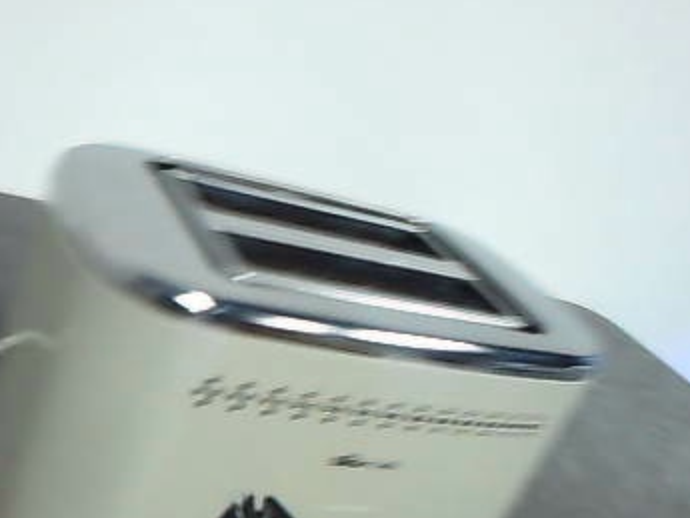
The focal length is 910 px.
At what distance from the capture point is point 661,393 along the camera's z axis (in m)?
0.993

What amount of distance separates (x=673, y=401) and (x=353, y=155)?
16.82 inches

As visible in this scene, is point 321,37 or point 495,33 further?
point 495,33

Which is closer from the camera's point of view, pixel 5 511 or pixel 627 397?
pixel 5 511

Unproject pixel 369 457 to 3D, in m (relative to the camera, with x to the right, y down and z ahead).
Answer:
(0.010, 0.080, 0.362)

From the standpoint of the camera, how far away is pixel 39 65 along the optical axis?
2.443ft

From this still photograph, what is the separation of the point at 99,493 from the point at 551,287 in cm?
82.2

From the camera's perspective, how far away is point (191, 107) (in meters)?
0.822

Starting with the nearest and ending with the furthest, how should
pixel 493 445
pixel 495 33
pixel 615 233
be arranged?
pixel 493 445, pixel 495 33, pixel 615 233

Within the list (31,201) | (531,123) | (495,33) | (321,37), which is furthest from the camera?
(531,123)

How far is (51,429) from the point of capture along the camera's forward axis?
32.8 cm

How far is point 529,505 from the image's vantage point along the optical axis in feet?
2.150

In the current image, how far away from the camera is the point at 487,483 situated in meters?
0.410

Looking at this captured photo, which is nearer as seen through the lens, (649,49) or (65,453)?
(65,453)

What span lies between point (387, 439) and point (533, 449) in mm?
86

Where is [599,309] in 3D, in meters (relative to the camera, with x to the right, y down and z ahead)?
(0.301, 0.062, 1.120)

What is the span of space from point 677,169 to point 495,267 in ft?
2.170

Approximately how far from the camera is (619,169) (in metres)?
1.031

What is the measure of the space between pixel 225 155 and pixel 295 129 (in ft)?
0.233

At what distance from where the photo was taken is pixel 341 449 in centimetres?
35.3

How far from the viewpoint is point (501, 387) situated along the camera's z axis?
377mm

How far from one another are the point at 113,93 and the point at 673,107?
58.8 cm

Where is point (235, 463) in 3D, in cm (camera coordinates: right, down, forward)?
(-4.1, 7.7, 33.6)
